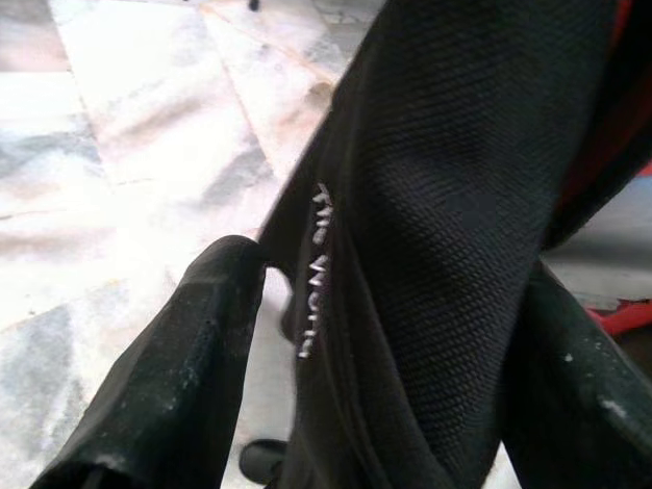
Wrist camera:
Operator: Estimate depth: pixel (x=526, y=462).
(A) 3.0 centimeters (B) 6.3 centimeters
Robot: B
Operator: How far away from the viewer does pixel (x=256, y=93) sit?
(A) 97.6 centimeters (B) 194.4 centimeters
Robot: A
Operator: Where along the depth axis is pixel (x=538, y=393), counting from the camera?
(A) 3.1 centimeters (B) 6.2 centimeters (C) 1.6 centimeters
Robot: B
